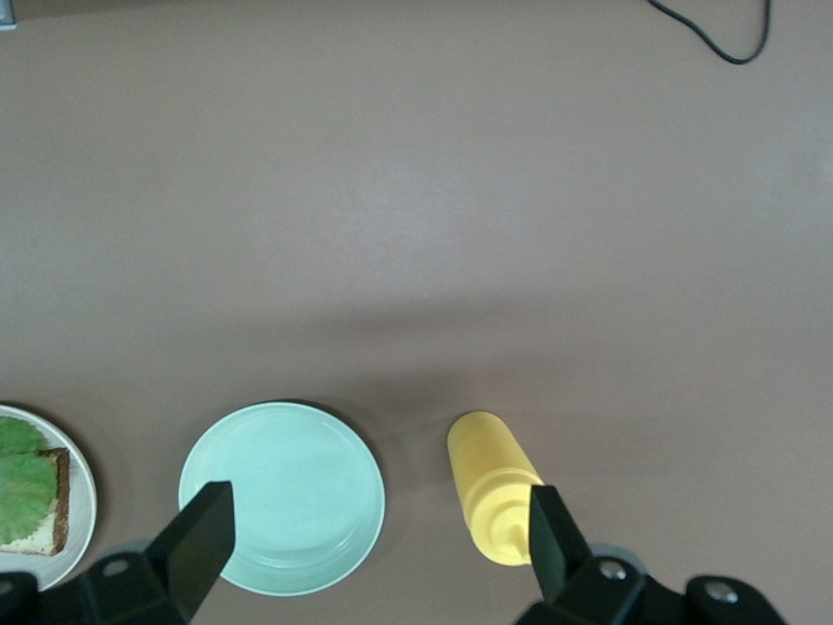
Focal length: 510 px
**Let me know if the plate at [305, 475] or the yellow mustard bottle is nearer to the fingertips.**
the yellow mustard bottle

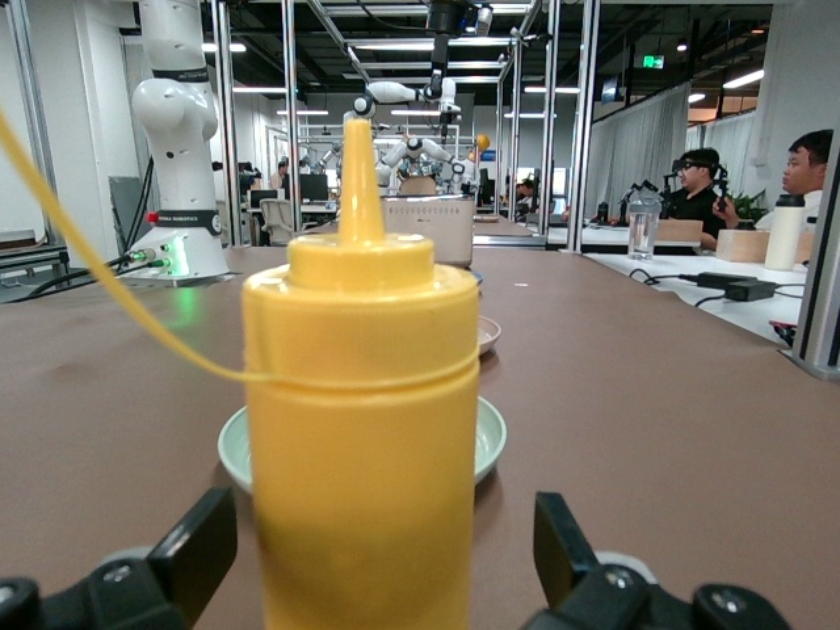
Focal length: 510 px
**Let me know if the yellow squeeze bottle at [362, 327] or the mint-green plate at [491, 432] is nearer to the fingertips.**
the yellow squeeze bottle

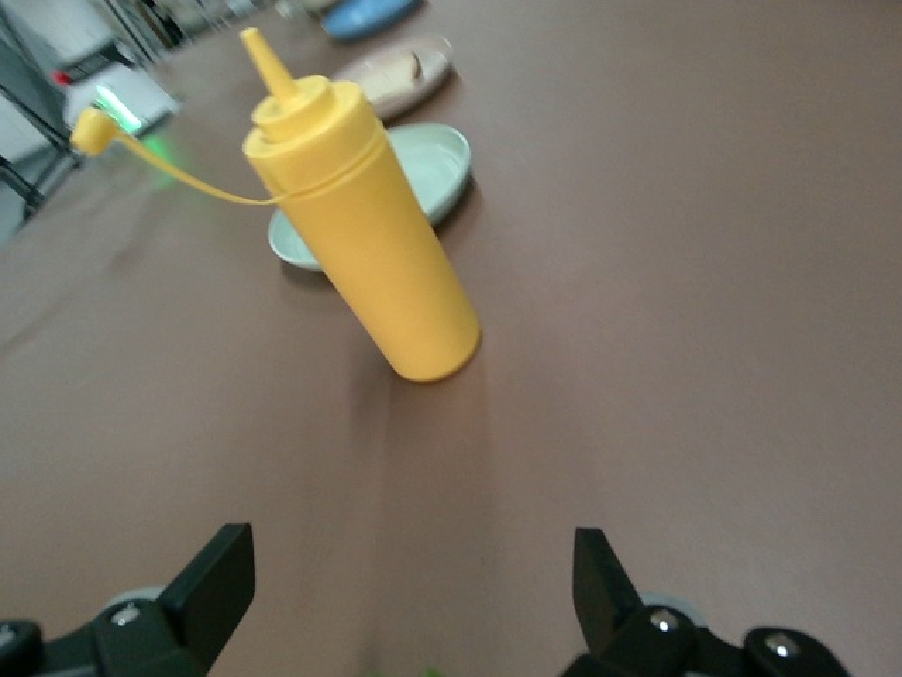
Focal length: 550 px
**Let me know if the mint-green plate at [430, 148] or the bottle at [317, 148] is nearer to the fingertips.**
the bottle

